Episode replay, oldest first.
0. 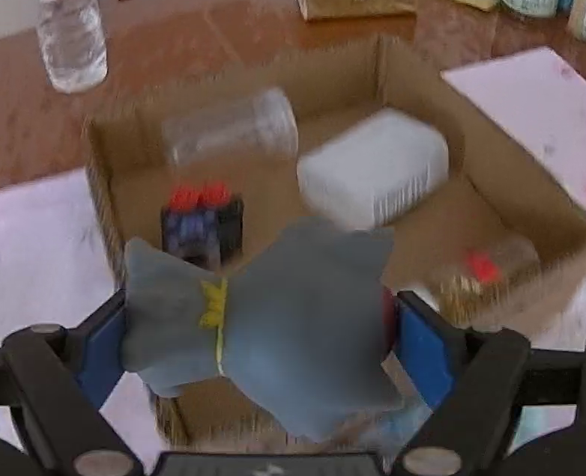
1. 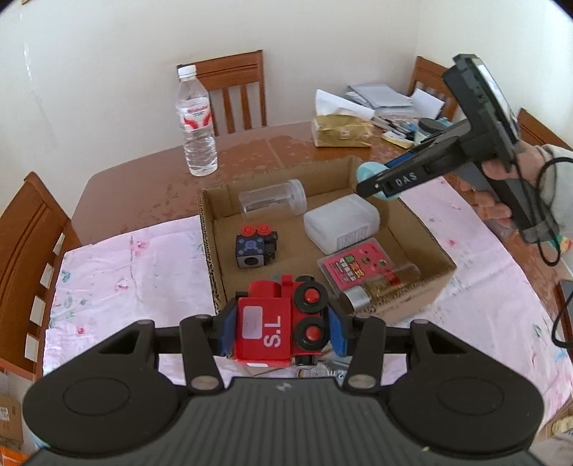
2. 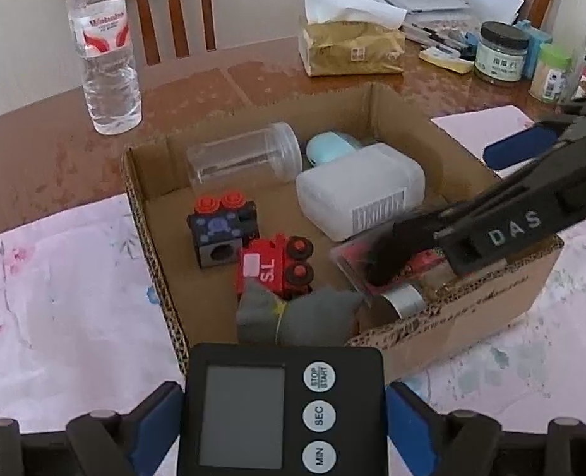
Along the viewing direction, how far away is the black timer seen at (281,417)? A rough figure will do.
roughly 131 mm
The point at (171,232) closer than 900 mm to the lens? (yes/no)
yes
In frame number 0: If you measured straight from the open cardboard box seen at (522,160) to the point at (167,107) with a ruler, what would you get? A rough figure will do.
roughly 243 mm
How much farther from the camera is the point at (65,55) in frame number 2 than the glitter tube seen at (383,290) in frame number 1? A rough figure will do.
872 mm
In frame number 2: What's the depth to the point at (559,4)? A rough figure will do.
roughly 1115 mm
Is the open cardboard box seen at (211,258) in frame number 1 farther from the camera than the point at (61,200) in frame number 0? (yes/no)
no
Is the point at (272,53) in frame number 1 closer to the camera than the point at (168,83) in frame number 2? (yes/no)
no
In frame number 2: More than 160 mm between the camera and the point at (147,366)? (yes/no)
yes
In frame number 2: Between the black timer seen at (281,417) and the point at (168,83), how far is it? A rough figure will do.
roughly 559 mm
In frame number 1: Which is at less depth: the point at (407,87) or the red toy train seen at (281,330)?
the red toy train seen at (281,330)
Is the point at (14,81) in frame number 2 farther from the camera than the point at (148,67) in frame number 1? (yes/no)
yes
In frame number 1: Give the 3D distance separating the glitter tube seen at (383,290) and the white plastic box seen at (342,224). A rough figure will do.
roughly 101 mm
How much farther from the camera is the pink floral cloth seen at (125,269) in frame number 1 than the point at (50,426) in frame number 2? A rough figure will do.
89 mm
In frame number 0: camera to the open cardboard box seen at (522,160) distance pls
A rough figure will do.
roughly 325 mm
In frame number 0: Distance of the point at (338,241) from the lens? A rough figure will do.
roughly 139 mm
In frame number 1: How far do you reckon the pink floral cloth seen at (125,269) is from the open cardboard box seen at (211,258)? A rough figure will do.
roughly 175 mm
